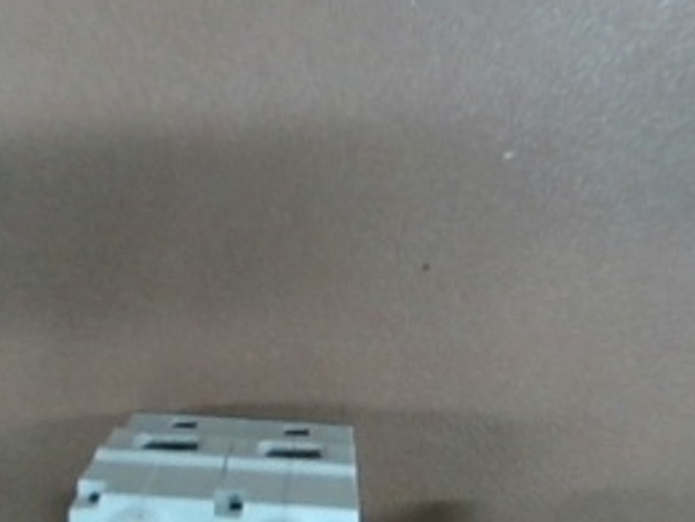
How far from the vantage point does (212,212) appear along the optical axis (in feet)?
0.539

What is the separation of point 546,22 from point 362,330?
0.056 m

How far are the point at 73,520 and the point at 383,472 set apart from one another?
5.6 centimetres

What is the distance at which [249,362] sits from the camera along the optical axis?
0.551 ft

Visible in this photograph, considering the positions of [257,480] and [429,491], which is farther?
[429,491]

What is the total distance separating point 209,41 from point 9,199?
41 mm

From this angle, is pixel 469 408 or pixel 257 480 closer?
pixel 257 480

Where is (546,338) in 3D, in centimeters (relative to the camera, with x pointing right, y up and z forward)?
(3.1, -1.2, 16.8)

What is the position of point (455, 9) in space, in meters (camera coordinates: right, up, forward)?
(0.017, 0.039, 0.160)

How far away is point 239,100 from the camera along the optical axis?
0.162 m

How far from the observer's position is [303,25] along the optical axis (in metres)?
0.160

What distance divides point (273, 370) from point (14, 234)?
0.047 m

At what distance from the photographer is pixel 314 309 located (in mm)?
167

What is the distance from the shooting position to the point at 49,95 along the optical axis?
0.530 feet

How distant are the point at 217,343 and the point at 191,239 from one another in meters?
0.017

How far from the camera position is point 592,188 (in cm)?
16.4

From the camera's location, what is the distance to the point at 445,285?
166 millimetres

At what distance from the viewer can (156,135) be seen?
0.162 m

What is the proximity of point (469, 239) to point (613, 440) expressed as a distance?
0.131 ft

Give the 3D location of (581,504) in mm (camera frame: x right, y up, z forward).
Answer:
(37, -39, 172)

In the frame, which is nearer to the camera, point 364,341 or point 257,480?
point 257,480
